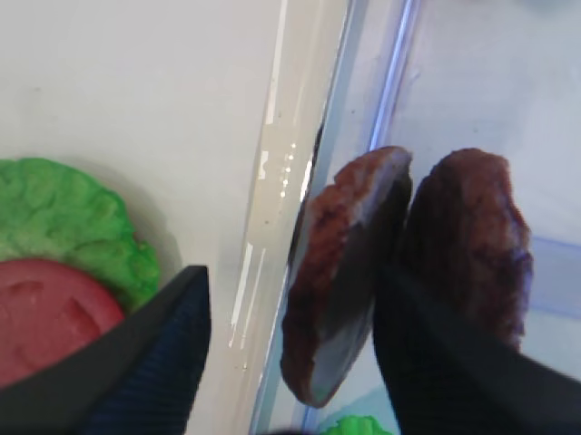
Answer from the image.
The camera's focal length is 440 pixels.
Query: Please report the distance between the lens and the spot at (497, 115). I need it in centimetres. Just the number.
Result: 19.3
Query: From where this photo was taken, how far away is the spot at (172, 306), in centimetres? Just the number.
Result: 9.3
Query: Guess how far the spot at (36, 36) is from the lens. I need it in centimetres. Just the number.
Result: 19.4
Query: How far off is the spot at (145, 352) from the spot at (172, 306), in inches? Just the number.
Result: 0.7
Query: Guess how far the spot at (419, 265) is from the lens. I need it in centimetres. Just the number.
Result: 15.9
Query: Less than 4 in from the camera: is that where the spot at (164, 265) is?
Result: no
